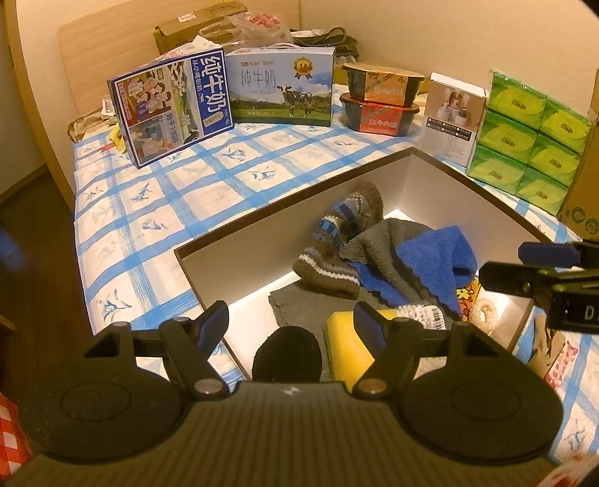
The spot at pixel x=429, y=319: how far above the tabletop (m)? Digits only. 0.042
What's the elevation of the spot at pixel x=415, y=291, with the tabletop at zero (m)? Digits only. 0.037
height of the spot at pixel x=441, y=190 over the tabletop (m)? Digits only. 0.078
